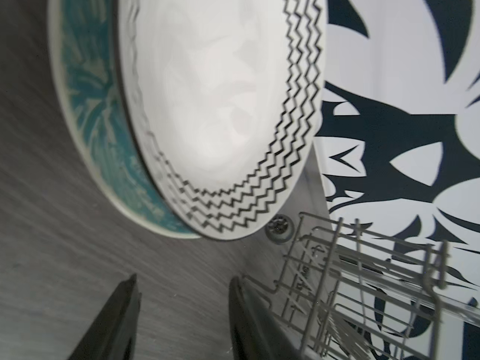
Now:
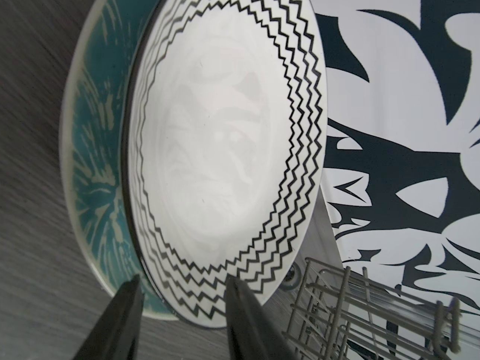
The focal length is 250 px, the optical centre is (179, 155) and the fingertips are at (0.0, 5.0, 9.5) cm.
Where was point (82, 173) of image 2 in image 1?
[70, 50]
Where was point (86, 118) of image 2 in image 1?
out of view
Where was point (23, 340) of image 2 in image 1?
[13, 238]
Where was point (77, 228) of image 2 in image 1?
[67, 110]
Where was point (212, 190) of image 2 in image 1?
[213, 118]
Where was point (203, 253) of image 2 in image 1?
[198, 178]
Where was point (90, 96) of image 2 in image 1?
out of view
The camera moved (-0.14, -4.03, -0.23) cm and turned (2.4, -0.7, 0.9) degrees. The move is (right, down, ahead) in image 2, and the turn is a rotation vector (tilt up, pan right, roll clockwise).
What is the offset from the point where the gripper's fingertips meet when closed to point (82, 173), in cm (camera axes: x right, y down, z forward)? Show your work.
Match in image 1: (70, 50)
Lens distortion: small
With the camera's turn undone = (70, 50) rotated by (-2.4, 0.7, -0.9) degrees = (74, 64)
Shift in y = 64 - 173 = -109 px
Pixels from centre = 64 - 155 = -91 px
Depth = (focal length × move down - pixels from centre × move ahead) / shift = (250 × (-4.03) - (-91) × (-0.23)) / (-109) = (-1007.5 - 20.93) / (-109) = -1028.43 / (-109) = 9.4 cm
Right of the camera = (x - centre x) × depth / focal length = (82 - 179) × 9.4 / 250 = -3.6 cm
Down from the camera = (y - centre y) × depth / focal length = (173 - 155) × 9.4 / 250 = 0.7 cm
From the fingertips = (right, down, depth) - fingertips = (-3.6, 0.7, 9.4) - (0.0, 5.0, 9.5) = (-3.6, -4.3, -0.1) cm
Between the fingers? no
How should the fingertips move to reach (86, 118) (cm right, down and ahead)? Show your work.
Match in image 1: out of view, so can't triangulate
Estimated depth ≈ 10.2 cm
Right of the camera = (x - centre x) × depth / focal length = (86 - 179) × 10.2 / 250 = -3.8 cm
Down from the camera = (y - centre y) × depth / focal length = (118 - 155) × 10.2 / 250 = -1.5 cm
From the fingertips = (right, down, depth) - fingertips = (-3.8, -1.5, 10.2) - (0.0, 5.0, 9.5) = (-3.8, -6.5, 0.7) cm
Between the fingers? no
